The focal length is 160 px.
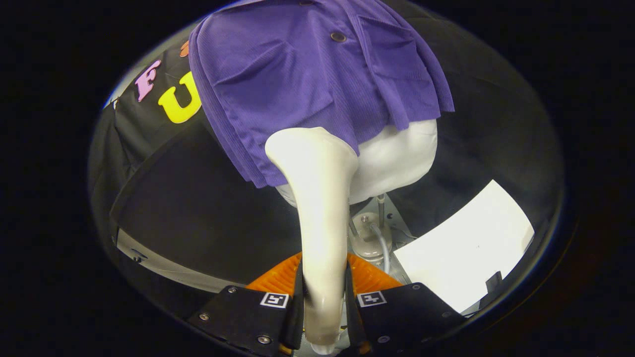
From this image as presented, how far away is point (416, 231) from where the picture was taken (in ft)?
2.808

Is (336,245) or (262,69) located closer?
(336,245)

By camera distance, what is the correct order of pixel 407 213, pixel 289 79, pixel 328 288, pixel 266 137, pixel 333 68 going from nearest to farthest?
pixel 328 288 → pixel 333 68 → pixel 289 79 → pixel 266 137 → pixel 407 213

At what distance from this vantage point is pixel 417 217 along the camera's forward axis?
0.905 m

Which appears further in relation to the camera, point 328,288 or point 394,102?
point 394,102

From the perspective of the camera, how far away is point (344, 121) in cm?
21.6

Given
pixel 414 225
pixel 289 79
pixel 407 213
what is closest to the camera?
pixel 289 79

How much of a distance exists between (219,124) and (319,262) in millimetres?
281

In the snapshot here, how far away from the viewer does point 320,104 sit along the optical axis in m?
0.204

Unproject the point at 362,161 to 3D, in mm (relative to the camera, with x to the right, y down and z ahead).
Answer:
(72, -47, 276)

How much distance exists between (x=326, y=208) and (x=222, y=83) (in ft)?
0.831

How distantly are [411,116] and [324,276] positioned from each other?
0.274 metres

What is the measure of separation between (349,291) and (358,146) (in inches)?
9.01

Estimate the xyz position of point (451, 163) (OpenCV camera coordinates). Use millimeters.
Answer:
(640, -120, 608)

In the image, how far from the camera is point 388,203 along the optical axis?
1085 mm

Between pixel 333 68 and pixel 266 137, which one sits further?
pixel 266 137

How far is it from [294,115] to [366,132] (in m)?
0.112

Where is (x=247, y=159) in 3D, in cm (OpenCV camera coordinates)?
(-13.9, -5.4, 27.9)

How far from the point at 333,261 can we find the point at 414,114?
10.45 inches

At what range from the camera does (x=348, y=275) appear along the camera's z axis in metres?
0.095

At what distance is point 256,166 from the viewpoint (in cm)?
28.3

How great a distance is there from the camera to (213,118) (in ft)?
0.705

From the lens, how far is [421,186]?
2.873 ft
